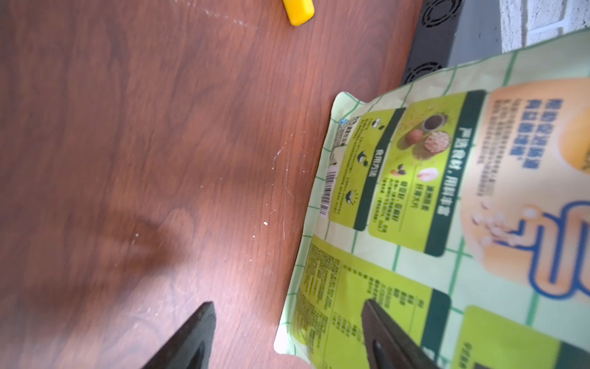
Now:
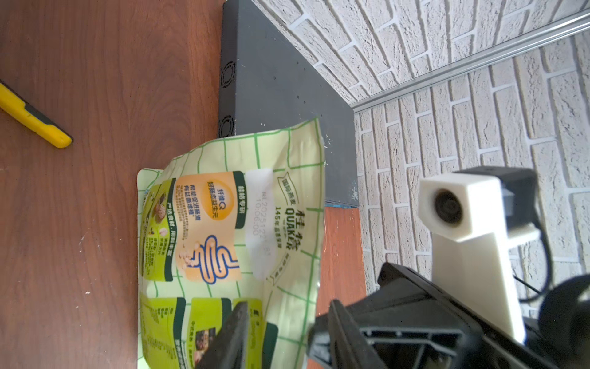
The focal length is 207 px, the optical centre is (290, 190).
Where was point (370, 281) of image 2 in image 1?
hidden
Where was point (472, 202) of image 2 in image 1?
out of view
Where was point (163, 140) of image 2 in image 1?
[362, 67]
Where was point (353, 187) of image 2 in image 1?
hidden
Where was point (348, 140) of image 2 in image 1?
hidden
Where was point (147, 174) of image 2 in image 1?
[344, 100]
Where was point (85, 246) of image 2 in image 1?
[277, 164]
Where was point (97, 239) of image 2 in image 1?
[288, 161]
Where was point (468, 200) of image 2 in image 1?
out of view
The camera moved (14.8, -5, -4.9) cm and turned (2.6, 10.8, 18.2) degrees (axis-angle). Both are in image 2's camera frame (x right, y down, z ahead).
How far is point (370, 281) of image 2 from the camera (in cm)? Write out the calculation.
Same point in image 1: hidden, so can't triangulate
Depth ~ 73.5 cm
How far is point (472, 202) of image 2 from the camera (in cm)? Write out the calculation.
Same point in image 1: out of view, so can't triangulate
Depth ~ 10.5 cm
